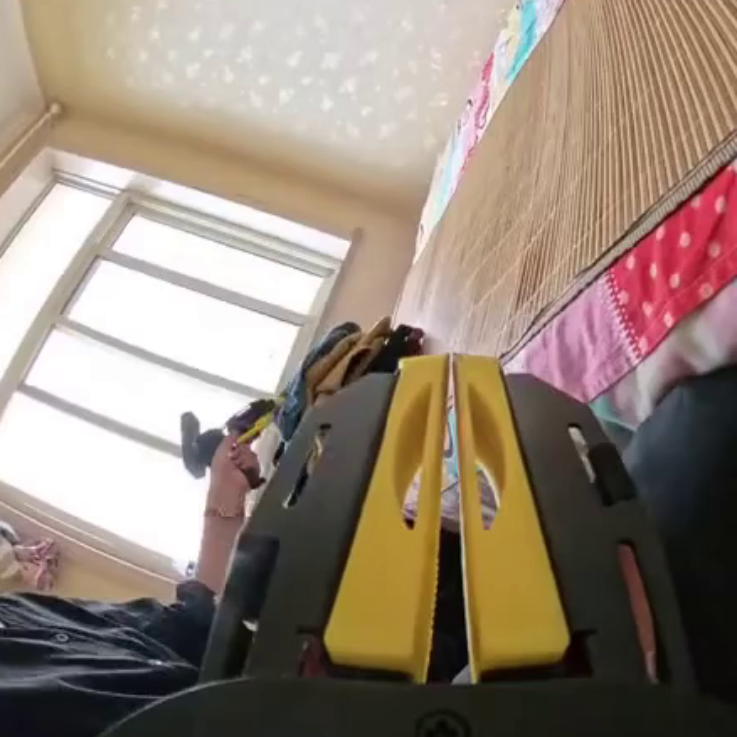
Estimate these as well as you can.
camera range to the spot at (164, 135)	2.33 m.
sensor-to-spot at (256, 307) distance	2.24 m.
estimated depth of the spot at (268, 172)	2.33 m.
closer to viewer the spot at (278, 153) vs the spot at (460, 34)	The spot at (460, 34).
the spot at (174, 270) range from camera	2.30 m.
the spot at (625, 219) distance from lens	0.26 m.
